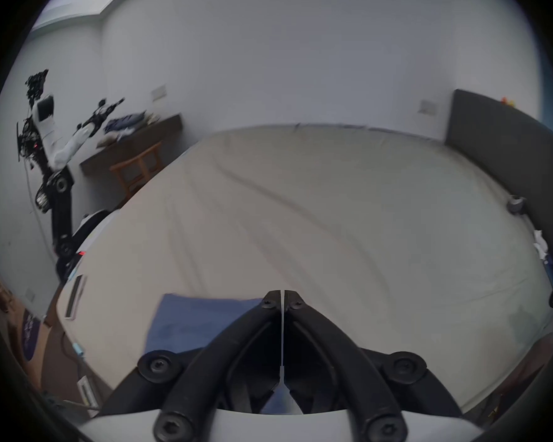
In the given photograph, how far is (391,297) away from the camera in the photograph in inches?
9.95

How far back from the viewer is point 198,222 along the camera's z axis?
1.478 feet

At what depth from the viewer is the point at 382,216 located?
1.343ft

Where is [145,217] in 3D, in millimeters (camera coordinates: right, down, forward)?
(-441, -7, 492)

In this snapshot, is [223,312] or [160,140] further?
[160,140]

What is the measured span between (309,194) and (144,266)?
483 mm

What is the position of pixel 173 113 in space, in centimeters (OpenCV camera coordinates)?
(-88.3, -89.8, 115.5)

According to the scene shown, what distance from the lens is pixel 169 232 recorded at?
0.43 metres

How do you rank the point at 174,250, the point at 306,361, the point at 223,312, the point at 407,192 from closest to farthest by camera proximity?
the point at 306,361
the point at 223,312
the point at 174,250
the point at 407,192

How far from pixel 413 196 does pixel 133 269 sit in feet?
2.72

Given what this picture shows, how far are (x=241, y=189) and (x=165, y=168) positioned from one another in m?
0.57

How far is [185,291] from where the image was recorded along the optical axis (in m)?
0.30

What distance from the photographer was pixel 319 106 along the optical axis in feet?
3.42

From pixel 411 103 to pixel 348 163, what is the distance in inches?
38.17

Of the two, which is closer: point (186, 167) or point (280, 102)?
point (186, 167)

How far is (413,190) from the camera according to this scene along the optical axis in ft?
1.60

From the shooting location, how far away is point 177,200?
1.804ft

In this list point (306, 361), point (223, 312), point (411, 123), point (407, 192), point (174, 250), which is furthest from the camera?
point (411, 123)

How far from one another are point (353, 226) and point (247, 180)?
0.38 m

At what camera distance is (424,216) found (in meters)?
0.39

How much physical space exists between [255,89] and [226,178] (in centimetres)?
85.1

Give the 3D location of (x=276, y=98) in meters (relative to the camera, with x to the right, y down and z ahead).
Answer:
(-0.009, -0.850, 1.046)
